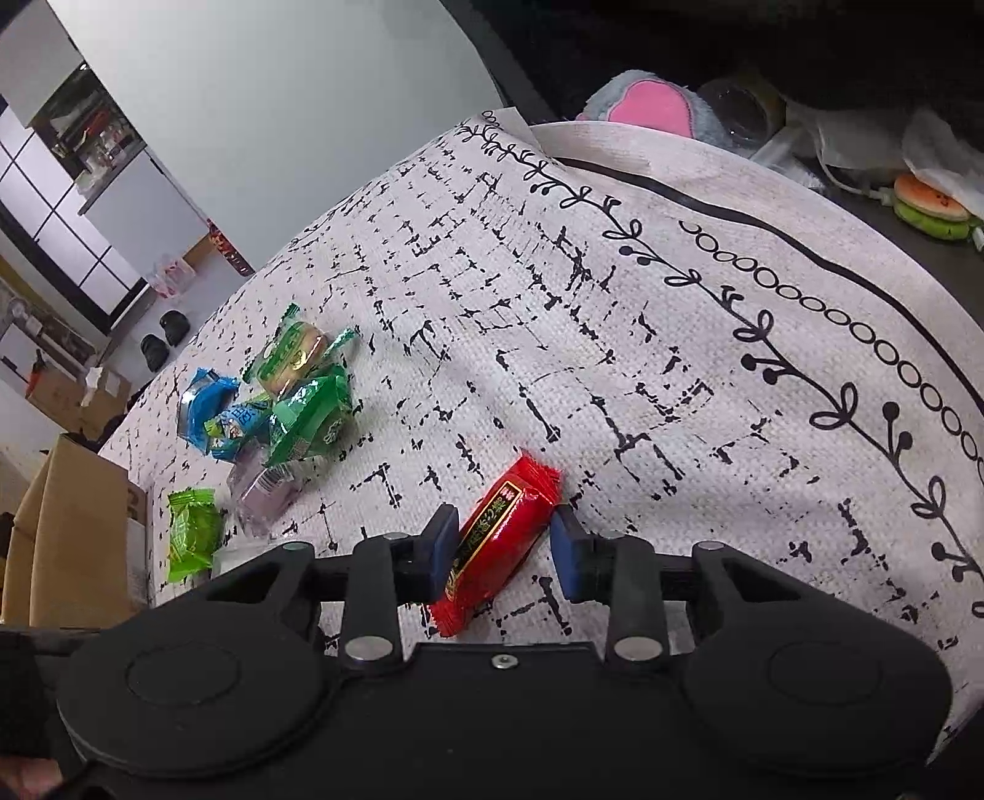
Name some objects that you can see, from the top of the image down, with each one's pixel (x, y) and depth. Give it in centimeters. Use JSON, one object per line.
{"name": "white plastic bag", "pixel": [171, 276], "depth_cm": 180.5}
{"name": "black shoe", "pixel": [174, 324], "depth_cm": 150.7}
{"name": "black shoe", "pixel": [155, 352], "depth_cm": 147.5}
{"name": "blue snack package", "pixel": [208, 391], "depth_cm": 28.1}
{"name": "blue snack package", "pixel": [240, 423], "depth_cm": 22.9}
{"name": "green snack package", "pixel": [305, 424], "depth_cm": 20.0}
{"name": "purple snack package", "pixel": [260, 495], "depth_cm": 20.5}
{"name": "cardboard box", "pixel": [138, 511], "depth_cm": 27.5}
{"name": "green snack package", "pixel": [196, 525], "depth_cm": 21.4}

